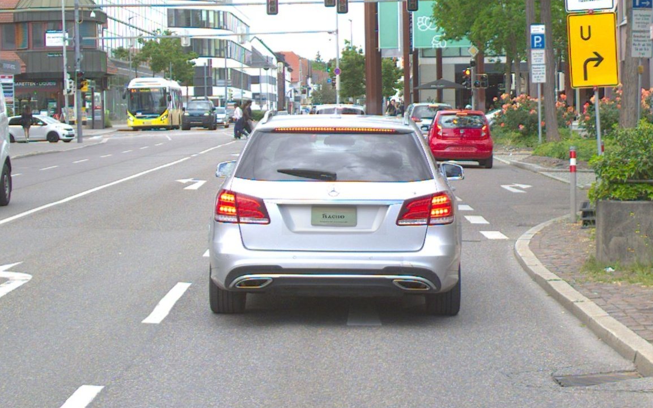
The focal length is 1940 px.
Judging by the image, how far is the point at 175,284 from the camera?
1656 cm

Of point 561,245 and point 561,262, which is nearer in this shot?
point 561,262

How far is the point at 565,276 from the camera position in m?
16.9

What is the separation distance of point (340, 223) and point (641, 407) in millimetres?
3569

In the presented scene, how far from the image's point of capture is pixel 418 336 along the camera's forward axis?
13024 mm

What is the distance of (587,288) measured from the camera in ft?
51.8

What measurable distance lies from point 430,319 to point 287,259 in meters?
1.45

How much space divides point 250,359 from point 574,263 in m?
7.04

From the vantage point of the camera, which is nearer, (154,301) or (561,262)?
(154,301)

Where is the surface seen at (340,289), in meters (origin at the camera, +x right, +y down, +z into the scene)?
(0.09, 0.57, 12.94)

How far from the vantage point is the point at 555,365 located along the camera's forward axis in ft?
38.2

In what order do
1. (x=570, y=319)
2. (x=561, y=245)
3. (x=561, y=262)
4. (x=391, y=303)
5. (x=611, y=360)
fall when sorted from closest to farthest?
(x=611, y=360) < (x=391, y=303) < (x=570, y=319) < (x=561, y=262) < (x=561, y=245)

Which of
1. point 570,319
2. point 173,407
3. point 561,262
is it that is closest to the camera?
point 173,407

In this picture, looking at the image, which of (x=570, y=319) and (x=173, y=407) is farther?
(x=570, y=319)

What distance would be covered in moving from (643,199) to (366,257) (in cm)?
492

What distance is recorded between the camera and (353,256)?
42.7 ft

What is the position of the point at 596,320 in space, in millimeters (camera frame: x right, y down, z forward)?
(1919, 823, 13811)

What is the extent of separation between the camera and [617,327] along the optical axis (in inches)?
510

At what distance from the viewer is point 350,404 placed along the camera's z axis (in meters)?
9.97

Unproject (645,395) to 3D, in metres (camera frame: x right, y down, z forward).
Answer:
(1.71, 1.01, 10.36)

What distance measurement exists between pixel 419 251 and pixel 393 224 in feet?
0.83

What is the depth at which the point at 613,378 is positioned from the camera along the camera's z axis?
36.7ft

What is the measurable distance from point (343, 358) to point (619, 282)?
466cm
